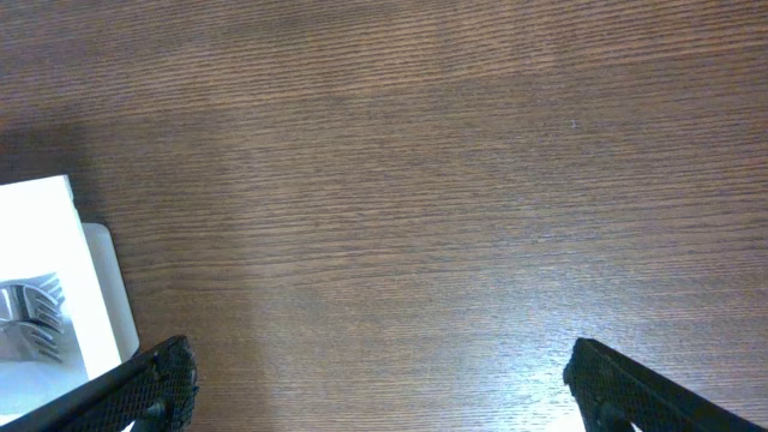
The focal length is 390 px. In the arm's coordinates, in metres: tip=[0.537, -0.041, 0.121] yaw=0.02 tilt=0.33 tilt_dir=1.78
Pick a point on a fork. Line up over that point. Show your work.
Fork: pixel (28, 342)
Going straight down, the gripper lands at: (395, 252)
Gap right in the picture ≈ -0.221 m
Gap up in the picture ≈ -0.058 m
Picture right, in the arm's axes = (cos(yaw), sin(yaw)) = (cos(0.02), sin(0.02)) = (1.000, 0.020)
Picture up, in the arm's axes = (-sin(yaw), cos(yaw)) = (-0.020, 1.000)
Move = gap right * picture right + gap up * picture up = -0.221 * (1.000, 0.020) + (-0.058) * (-0.020, 1.000) = (-0.220, -0.062) m
Target = tip + move = (0.537, -0.041) + (-0.220, -0.062) = (0.317, -0.103) m
Length of the move = sqrt((-0.220)^2 + (-0.062)^2) = 0.229 m
Lined up to begin with (within 0.02 m)? 0.229 >= 0.02, so no
